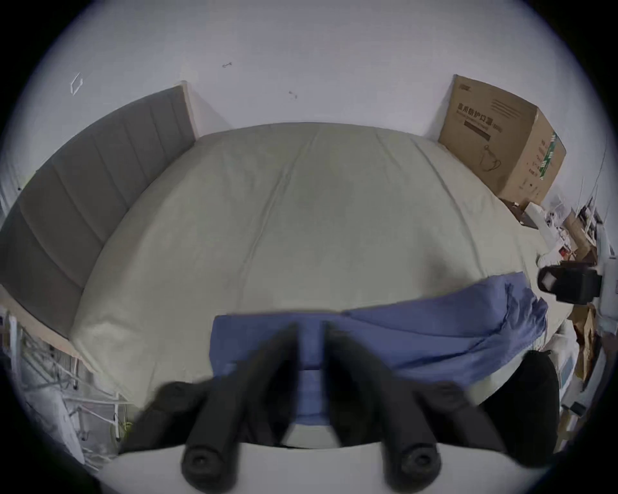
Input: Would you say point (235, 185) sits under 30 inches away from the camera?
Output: Yes
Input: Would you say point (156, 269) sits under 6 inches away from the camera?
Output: No
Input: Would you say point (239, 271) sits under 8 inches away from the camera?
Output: No
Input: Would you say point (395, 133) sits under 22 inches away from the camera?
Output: No
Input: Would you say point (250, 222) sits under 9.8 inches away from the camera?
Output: No
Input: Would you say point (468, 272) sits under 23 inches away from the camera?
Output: Yes
